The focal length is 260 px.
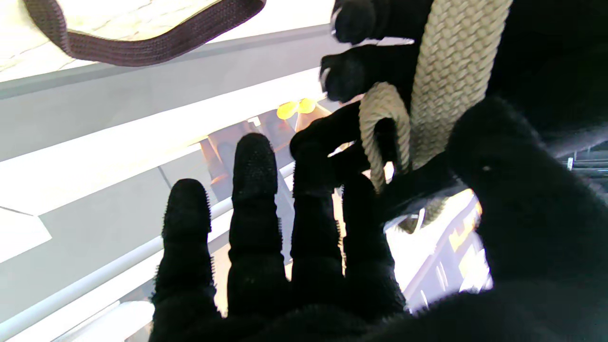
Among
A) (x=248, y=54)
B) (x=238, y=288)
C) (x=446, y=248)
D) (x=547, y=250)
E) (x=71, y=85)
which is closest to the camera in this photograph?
(x=547, y=250)

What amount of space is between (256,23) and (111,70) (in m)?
0.216

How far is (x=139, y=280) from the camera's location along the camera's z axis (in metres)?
0.336

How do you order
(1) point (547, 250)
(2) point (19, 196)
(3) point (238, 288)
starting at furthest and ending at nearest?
1. (2) point (19, 196)
2. (3) point (238, 288)
3. (1) point (547, 250)

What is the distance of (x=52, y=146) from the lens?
1.010 feet

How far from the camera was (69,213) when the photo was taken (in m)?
0.307

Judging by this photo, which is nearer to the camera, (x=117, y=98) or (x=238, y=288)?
(x=238, y=288)

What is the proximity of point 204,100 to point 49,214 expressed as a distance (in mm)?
243

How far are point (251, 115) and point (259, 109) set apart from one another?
19 mm

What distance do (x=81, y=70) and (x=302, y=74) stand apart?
0.357 m

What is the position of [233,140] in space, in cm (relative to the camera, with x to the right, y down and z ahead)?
(-11.7, -5.0, 43.3)

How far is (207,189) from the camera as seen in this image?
1.306 feet

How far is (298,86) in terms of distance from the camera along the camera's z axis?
521mm

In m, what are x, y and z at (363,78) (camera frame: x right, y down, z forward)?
(0.026, -0.041, 0.114)

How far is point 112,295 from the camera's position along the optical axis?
1.047 ft

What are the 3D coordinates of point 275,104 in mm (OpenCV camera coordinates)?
(-52, -124, 486)

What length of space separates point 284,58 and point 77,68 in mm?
326

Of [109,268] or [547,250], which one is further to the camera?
[109,268]

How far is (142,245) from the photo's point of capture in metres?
0.343

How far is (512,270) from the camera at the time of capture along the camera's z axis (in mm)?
52

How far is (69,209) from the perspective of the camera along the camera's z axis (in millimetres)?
308

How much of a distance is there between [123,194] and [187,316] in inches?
12.55
